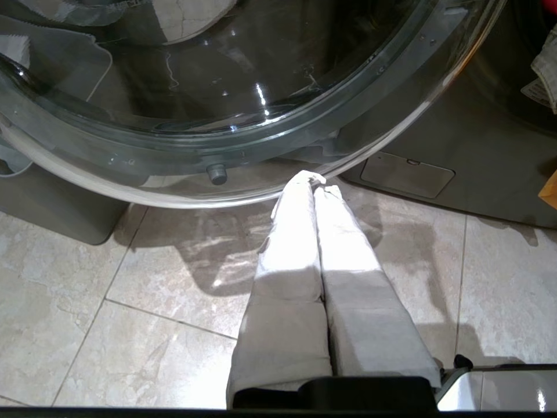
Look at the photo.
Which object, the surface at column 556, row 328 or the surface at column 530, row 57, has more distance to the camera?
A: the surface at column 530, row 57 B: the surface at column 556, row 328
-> B
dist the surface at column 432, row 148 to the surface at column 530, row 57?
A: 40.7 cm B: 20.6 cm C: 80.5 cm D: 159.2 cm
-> B
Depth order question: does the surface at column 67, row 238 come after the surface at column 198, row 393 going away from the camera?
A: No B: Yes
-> B
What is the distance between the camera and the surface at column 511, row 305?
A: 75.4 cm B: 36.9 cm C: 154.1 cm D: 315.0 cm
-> A
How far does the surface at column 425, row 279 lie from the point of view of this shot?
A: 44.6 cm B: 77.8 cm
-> B
